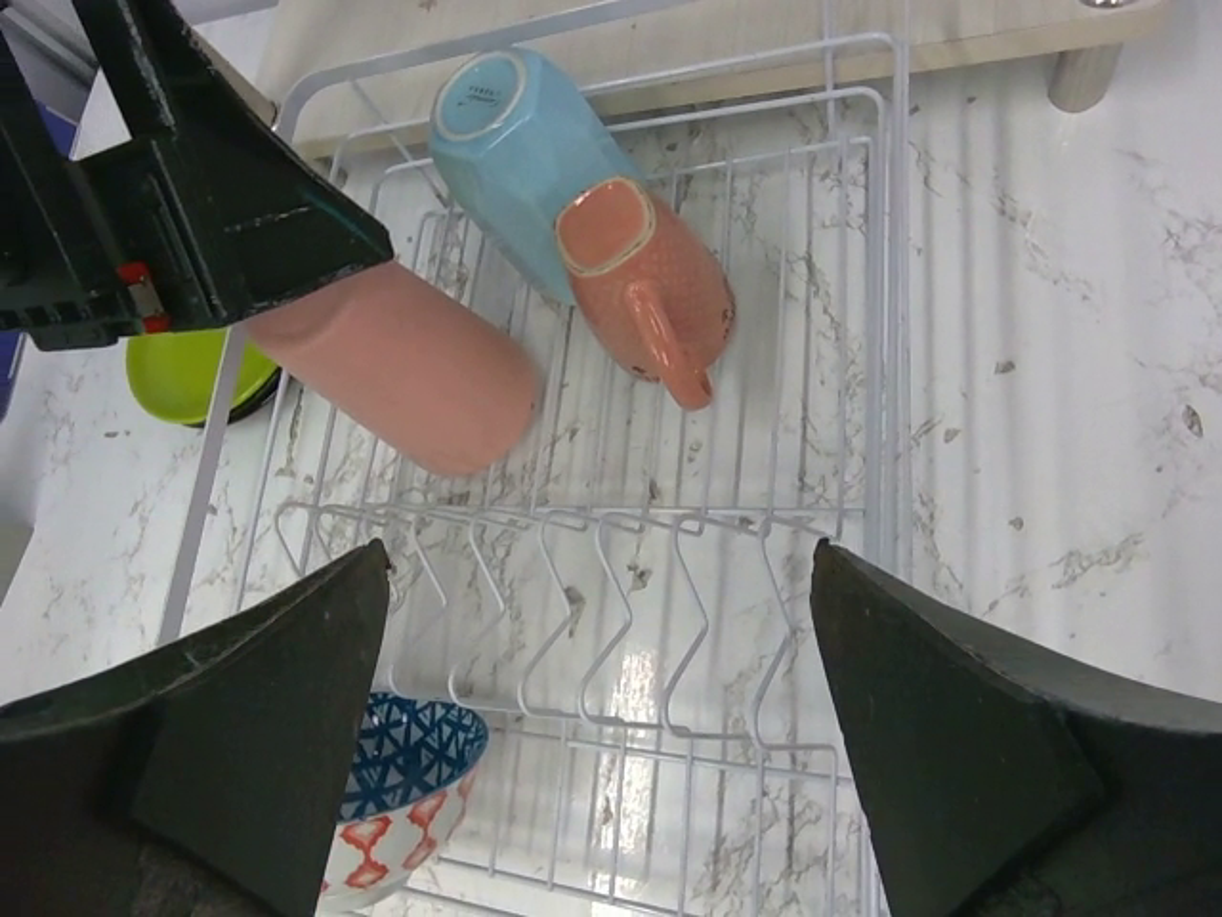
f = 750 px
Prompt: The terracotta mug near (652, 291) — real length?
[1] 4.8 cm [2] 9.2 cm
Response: 2

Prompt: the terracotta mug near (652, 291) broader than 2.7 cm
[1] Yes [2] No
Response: 1

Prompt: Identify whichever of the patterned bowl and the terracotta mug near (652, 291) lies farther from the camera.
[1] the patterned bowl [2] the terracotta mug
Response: 1

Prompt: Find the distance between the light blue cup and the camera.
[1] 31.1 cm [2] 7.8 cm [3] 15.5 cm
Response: 1

